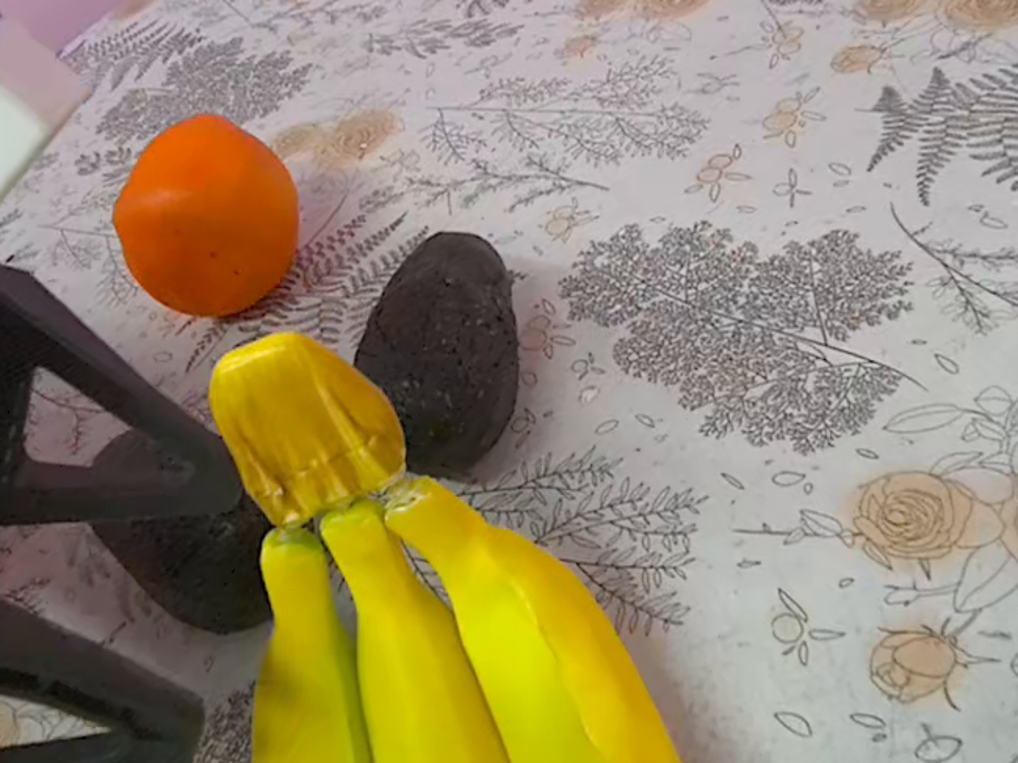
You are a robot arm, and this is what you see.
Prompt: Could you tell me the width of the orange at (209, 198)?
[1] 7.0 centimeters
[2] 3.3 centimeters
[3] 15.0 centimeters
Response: 1

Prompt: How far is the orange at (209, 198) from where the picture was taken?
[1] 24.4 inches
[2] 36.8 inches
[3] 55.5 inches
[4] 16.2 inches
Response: 4

